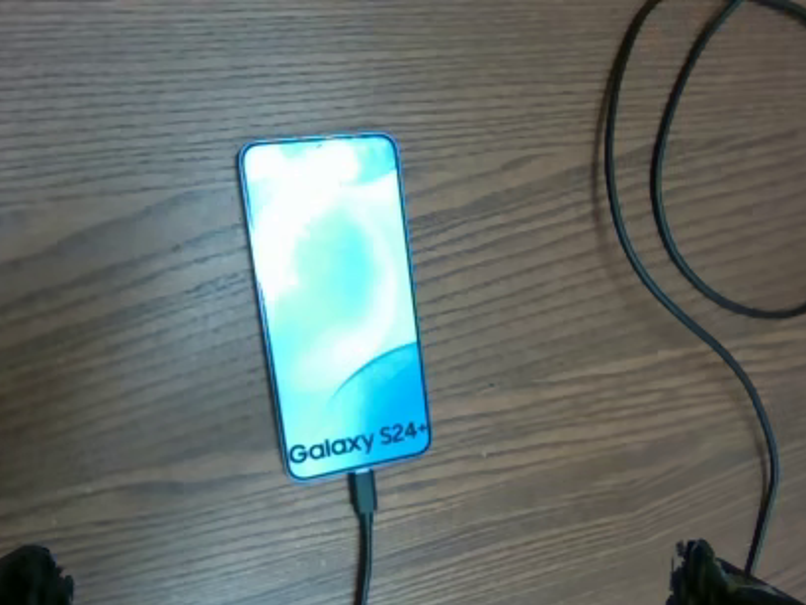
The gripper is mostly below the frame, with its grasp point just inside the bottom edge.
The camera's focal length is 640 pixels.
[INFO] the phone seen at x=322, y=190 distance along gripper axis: 23.0 cm
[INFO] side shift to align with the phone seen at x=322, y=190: left 2.4 cm
